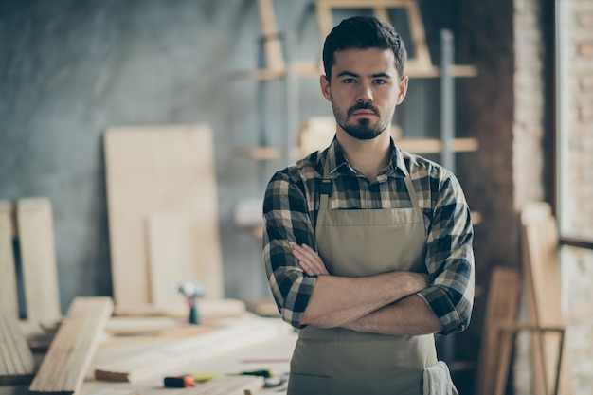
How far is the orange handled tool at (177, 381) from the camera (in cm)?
256.8
